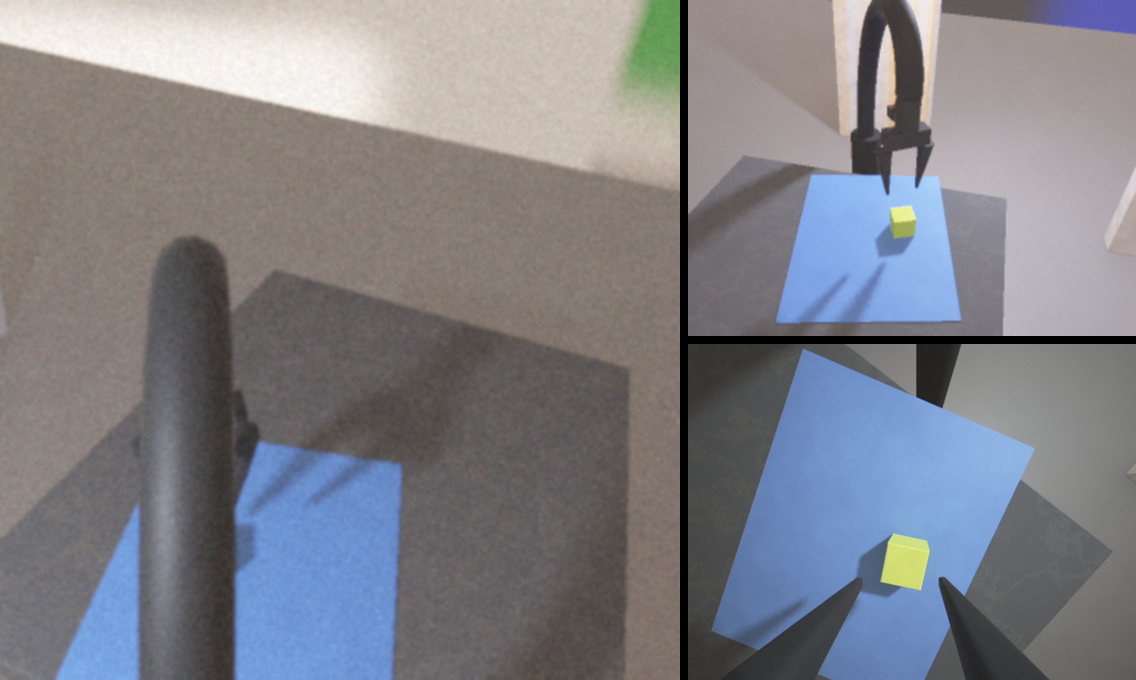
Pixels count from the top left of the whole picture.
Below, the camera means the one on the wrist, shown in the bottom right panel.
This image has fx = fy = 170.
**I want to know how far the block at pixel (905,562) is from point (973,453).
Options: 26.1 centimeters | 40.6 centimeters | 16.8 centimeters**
16.8 centimeters

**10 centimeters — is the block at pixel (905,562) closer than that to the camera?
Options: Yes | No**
No

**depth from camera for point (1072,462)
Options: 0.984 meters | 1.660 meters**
0.984 meters

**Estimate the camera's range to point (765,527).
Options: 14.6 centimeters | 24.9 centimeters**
24.9 centimeters

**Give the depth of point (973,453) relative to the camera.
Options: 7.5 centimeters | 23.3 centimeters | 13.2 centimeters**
23.3 centimeters

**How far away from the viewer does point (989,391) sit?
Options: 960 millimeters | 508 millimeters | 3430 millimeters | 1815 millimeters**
960 millimeters

